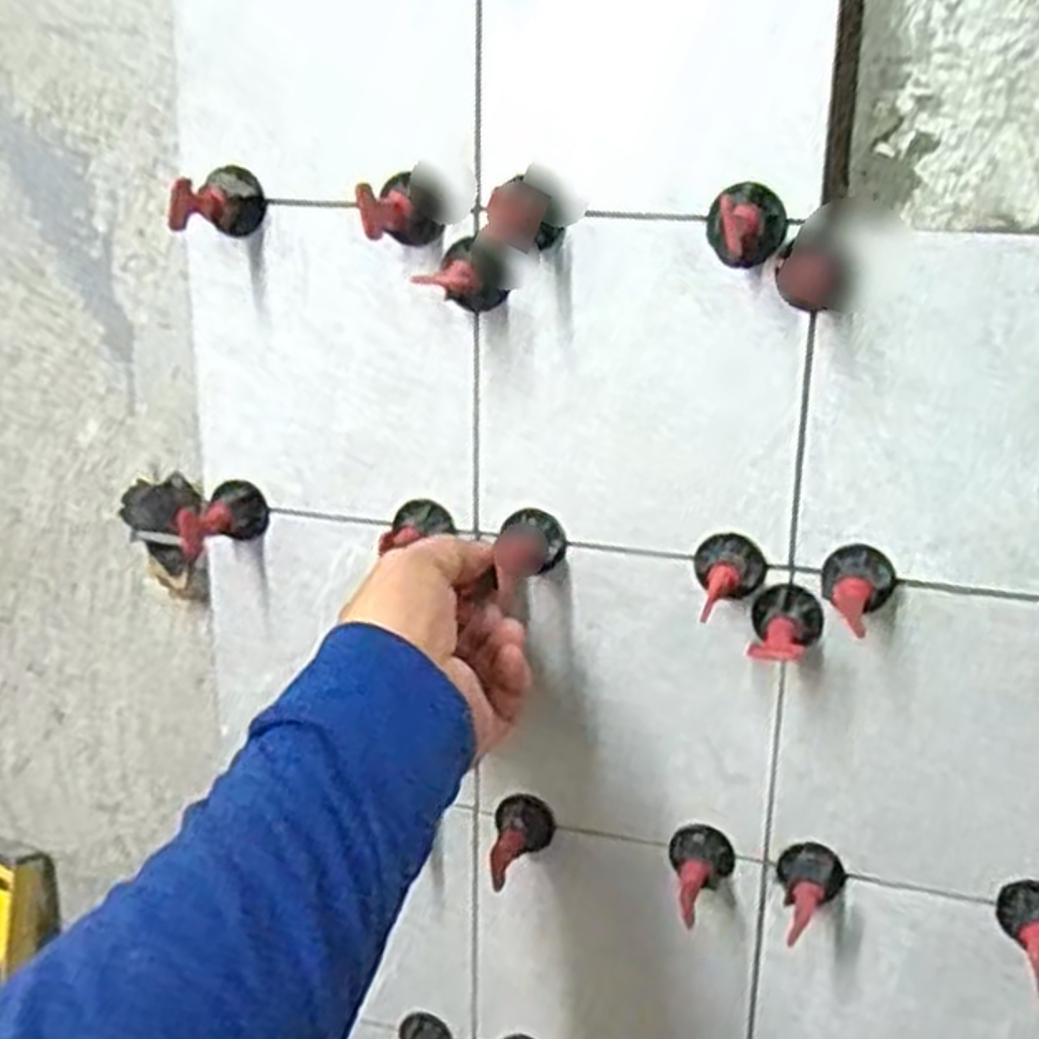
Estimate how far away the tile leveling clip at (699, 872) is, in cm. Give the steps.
Endpoints: (673, 834), (693, 926)
Physical size: about 4.5 cm
Apparent size = sqrt((693 - 673)^2 + (926 - 834)^2) = 94 px
Focal length: about 1150 px
Distance = focal length * physical size / apparent size = 1150 * 4.5 / 94 = 55.1 cm
